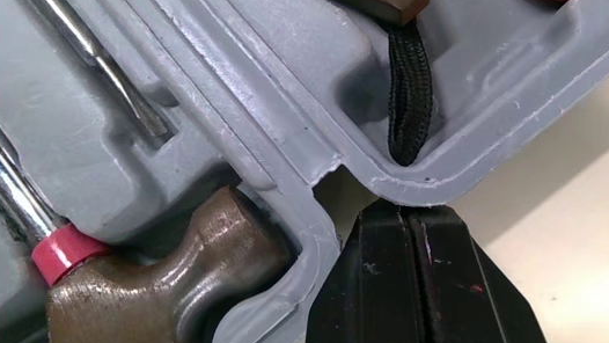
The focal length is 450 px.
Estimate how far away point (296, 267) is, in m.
0.086
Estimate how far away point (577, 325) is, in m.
0.094
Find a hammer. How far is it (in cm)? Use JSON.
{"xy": [139, 322], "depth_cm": 8.9}
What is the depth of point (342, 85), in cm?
8.9
